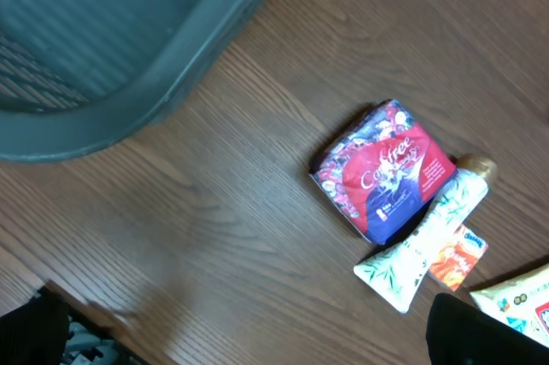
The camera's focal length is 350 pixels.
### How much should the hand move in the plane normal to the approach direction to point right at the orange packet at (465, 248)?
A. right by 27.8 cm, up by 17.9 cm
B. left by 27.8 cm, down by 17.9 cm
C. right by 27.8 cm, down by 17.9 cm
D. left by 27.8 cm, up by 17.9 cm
C

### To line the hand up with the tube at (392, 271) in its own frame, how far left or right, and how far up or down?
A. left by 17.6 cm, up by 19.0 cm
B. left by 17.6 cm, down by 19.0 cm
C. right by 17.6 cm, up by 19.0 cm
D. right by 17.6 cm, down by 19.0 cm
D

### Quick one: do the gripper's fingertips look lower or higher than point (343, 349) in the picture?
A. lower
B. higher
B

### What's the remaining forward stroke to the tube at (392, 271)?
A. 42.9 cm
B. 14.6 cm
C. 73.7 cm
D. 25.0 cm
D

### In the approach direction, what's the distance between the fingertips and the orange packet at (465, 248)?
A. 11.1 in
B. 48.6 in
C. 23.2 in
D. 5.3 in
A

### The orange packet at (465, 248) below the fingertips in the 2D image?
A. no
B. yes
A

